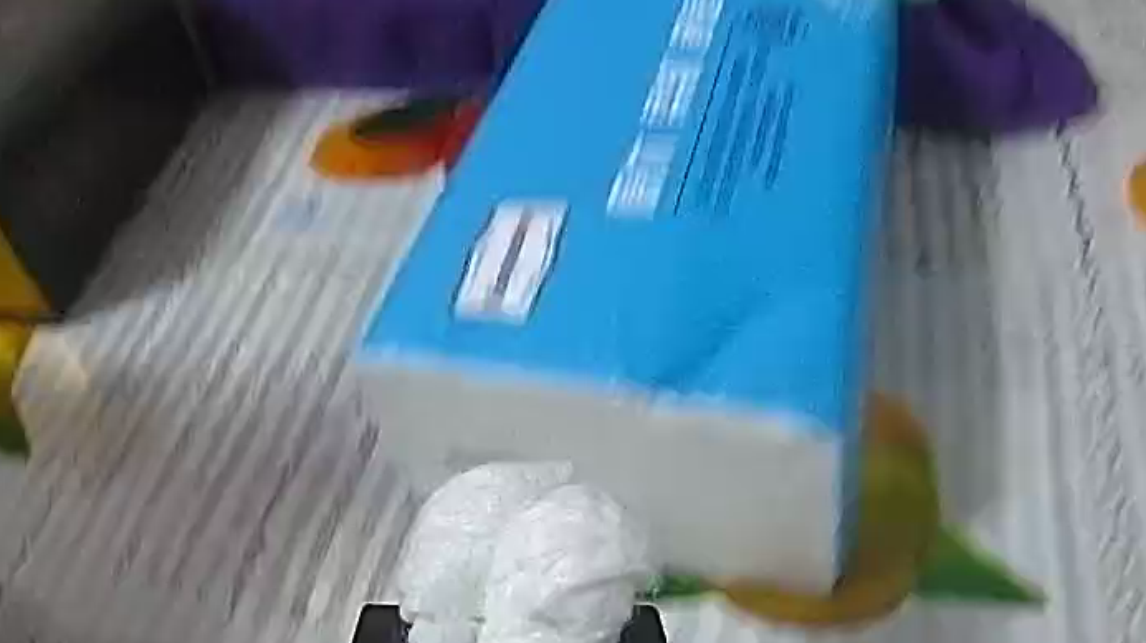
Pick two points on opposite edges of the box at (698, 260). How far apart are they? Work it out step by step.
True span ≈ 8.5 cm
Endpoints: (419, 233), (868, 277)
Span in pixels = √((868 − 419)² + (277 − 233)²) = 451 px
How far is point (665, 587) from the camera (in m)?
0.20
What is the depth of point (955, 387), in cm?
21.9
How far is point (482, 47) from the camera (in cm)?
30.5
